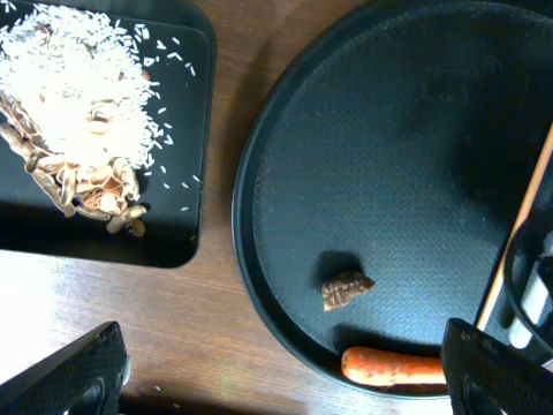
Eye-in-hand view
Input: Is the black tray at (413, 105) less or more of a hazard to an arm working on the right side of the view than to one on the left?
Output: more
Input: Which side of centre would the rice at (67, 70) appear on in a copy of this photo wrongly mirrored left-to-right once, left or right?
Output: right
